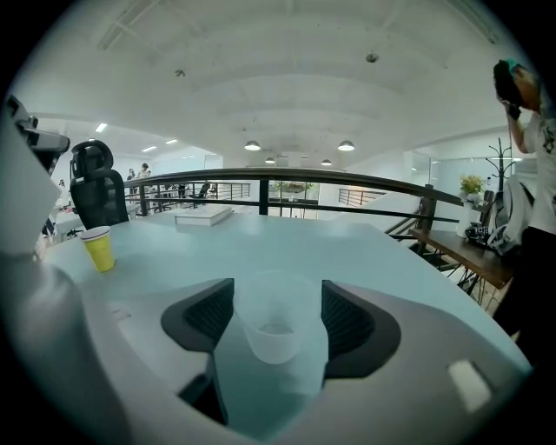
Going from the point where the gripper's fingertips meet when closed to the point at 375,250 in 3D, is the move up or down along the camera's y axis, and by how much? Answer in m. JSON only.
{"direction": "down", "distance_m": 0.044}

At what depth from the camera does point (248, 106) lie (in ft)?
11.526

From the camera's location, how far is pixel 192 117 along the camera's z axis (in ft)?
9.520

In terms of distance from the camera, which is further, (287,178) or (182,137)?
(182,137)

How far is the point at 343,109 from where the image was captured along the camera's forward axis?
318.2cm

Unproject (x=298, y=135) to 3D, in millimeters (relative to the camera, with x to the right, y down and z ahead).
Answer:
(869, -3597, 5099)

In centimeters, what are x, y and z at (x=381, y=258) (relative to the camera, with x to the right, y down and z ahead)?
(27.7, 10.8, 29.2)

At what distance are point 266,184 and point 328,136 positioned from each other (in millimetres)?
5490

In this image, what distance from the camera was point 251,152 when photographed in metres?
6.338

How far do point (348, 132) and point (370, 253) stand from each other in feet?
18.985

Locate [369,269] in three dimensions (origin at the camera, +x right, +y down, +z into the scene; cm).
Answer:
(20.4, 11.5, 24.9)

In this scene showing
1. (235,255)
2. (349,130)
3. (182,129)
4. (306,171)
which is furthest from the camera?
(349,130)

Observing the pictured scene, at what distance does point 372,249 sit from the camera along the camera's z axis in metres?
0.348

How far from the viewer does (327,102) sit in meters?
3.086

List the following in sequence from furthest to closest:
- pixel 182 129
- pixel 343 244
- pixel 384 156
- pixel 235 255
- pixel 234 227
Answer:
pixel 384 156 → pixel 182 129 → pixel 234 227 → pixel 343 244 → pixel 235 255

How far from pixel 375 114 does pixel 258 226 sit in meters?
5.198

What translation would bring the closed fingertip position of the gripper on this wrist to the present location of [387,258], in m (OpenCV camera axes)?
(0.301, 0.056, 0.182)

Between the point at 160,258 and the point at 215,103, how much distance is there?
508.4cm

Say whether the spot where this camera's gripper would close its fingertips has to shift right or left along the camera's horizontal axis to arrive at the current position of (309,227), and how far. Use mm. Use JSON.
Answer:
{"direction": "right", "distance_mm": 141}

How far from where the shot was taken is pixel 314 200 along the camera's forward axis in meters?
7.656

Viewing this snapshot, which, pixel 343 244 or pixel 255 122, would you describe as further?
pixel 255 122

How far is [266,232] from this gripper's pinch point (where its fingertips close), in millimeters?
353

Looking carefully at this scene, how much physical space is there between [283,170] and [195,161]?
5744 millimetres

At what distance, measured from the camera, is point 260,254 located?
1.018ft

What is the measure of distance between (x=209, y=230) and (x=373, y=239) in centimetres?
59.1

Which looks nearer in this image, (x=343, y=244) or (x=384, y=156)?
(x=343, y=244)

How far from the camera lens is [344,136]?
4.555 m
